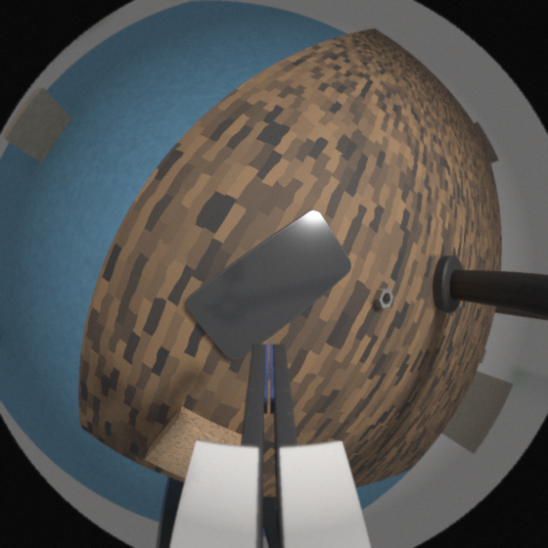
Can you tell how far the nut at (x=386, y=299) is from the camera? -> Around 183mm
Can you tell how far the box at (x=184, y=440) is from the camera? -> Around 123mm
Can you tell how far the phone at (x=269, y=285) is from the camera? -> Around 152mm
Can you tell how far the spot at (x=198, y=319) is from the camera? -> Around 141mm
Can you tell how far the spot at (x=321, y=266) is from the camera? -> Around 161mm
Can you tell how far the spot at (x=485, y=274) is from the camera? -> Around 135mm
